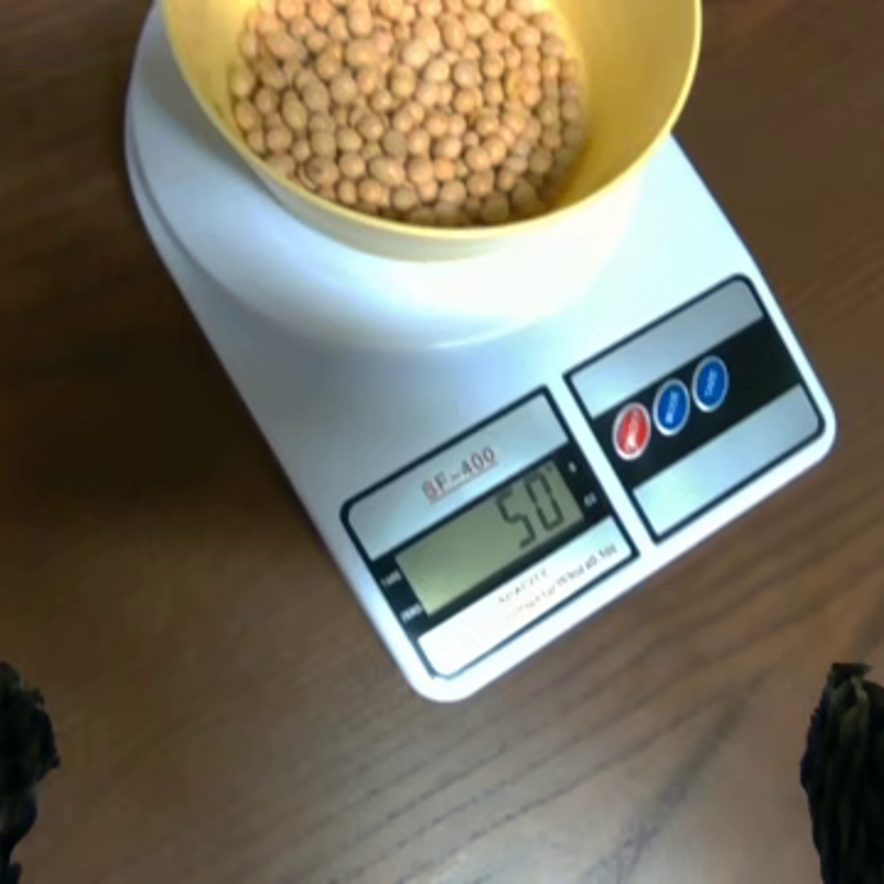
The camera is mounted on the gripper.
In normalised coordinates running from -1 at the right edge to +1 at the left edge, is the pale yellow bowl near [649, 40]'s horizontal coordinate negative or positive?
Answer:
negative
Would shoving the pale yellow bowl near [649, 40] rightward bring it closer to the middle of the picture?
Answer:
no
